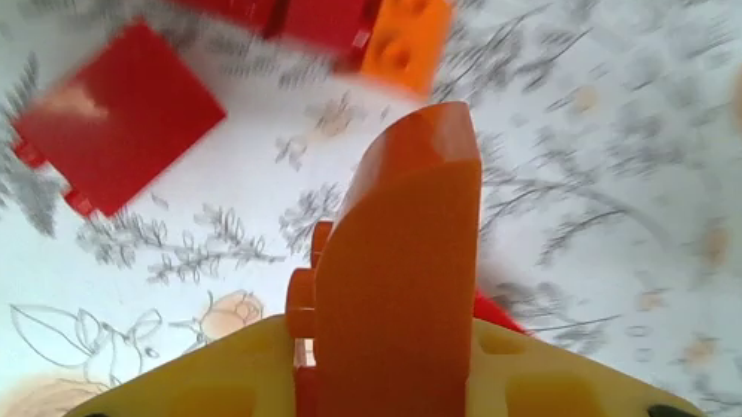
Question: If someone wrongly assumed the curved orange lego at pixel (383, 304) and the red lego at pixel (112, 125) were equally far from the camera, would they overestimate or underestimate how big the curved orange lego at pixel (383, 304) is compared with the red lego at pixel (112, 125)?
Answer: overestimate

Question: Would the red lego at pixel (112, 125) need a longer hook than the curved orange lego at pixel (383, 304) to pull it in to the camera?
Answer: yes

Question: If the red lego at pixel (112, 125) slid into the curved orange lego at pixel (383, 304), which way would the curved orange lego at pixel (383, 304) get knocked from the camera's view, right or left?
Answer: right

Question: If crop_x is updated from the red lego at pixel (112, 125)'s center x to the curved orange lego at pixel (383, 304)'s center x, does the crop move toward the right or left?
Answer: right

